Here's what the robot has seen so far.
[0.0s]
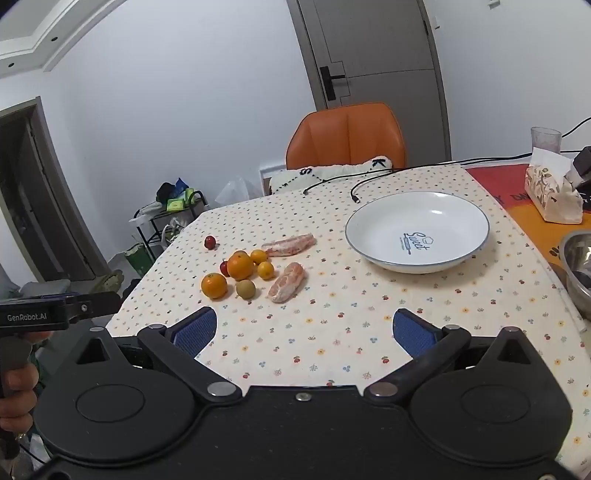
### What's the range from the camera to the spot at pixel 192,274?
464 mm

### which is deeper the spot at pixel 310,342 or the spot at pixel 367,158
The spot at pixel 367,158

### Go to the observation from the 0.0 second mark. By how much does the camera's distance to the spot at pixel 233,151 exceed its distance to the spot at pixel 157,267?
1330 mm

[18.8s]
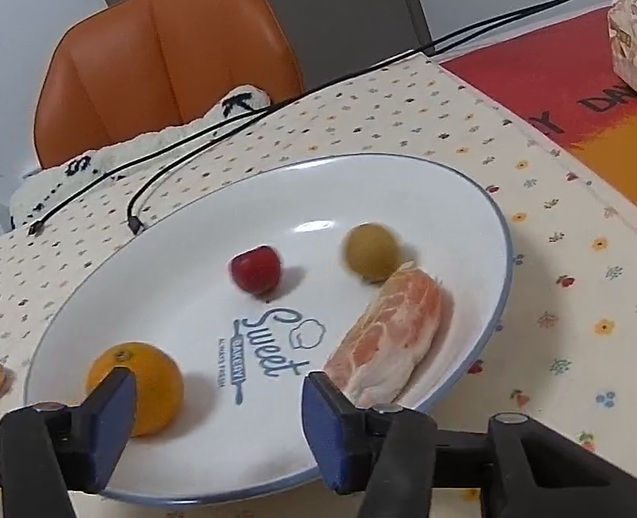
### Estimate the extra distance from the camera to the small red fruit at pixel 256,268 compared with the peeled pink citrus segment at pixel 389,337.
75 mm

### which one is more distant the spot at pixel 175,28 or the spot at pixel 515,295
The spot at pixel 175,28

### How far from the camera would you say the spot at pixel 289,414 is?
208 mm

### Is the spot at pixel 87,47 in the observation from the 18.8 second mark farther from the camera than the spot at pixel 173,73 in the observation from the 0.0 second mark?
No

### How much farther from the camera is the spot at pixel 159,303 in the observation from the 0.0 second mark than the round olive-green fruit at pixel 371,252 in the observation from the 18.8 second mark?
162 mm

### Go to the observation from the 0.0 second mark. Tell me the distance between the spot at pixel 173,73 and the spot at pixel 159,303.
1888 mm

